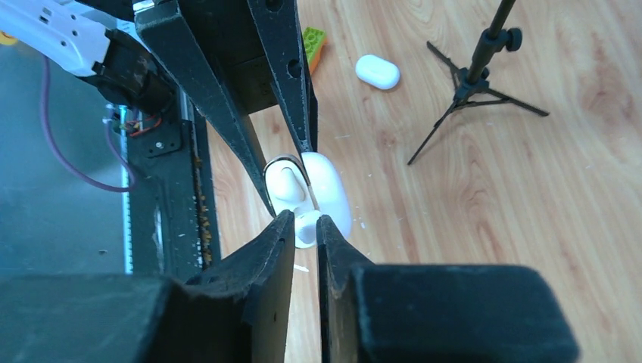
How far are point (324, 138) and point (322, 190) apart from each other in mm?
329

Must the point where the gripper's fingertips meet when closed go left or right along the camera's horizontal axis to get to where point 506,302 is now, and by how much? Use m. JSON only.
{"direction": "right", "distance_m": 0.024}

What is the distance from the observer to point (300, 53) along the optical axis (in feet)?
0.529

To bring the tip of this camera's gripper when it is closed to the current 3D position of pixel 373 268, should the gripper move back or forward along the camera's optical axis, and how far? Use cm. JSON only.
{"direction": "back", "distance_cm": 11.5}

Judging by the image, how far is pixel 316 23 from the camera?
53.2cm

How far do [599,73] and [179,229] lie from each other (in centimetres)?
62.6

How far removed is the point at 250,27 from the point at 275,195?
0.087 metres

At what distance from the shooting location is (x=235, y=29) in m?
0.163

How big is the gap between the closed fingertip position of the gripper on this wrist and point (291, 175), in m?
0.028

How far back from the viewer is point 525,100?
0.434 metres

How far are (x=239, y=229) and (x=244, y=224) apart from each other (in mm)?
11

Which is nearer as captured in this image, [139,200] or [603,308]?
[603,308]

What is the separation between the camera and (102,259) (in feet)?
1.693

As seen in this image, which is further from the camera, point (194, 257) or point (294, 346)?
point (194, 257)

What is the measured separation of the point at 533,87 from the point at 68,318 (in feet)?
1.745

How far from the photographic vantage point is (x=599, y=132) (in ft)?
1.333

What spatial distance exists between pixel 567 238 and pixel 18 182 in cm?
87.7

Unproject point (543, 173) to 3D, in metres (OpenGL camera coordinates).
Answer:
(0.288, 0.008, -0.410)

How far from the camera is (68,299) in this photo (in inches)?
1.27

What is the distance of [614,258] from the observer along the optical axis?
37.4 centimetres

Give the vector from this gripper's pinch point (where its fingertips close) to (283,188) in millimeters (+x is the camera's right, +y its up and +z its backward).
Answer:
(-11, 13, -16)

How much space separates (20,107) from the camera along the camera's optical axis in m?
0.631

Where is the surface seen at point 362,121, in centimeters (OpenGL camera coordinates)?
(6.5, 8.6, -47.7)

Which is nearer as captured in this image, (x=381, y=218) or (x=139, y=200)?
(x=381, y=218)

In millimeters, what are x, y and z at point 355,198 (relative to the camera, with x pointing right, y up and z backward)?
(53, -26, -454)
